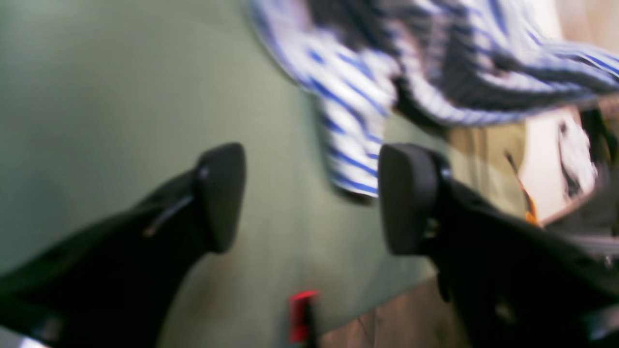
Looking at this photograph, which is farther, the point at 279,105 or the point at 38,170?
the point at 279,105

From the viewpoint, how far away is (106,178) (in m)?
0.12

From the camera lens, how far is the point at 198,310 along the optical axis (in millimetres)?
142

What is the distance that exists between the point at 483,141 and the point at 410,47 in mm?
228

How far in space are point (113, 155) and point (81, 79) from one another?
0.04 m

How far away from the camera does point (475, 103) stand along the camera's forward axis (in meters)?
0.30

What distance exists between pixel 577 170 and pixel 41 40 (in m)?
1.21

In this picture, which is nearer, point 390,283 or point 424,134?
point 390,283

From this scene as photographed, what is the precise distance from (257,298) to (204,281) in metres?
0.04

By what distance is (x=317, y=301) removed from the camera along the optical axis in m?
0.19

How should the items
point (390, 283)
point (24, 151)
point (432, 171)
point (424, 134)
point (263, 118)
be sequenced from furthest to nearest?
point (424, 134), point (390, 283), point (263, 118), point (24, 151), point (432, 171)

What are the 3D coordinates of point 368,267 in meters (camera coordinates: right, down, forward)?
(0.047, 0.078, 0.225)

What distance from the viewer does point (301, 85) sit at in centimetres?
19.7

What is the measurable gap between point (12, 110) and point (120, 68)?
1.77 inches

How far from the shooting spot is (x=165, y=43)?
14.1cm

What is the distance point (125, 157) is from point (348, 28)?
204 millimetres

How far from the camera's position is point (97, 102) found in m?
0.12

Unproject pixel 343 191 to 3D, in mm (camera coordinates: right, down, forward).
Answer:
(24, 12, 215)

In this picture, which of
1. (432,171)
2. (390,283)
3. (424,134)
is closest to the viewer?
(432,171)

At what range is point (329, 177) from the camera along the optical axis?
8.12 inches

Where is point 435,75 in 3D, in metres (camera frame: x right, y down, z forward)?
(0.135, -0.113, 0.292)

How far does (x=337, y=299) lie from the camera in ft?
0.66

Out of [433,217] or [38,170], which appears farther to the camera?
[38,170]
